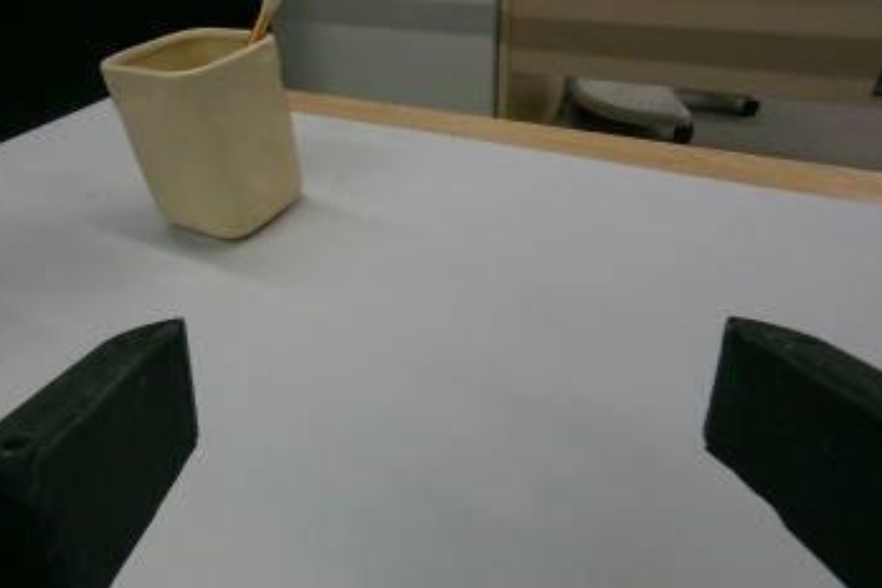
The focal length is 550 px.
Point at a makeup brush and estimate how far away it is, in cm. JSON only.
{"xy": [259, 31], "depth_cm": 32.8}
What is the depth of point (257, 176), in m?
0.34
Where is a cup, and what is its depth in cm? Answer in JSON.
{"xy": [193, 82], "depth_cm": 28.7}
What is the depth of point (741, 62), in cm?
119.2
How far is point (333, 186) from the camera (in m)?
0.41
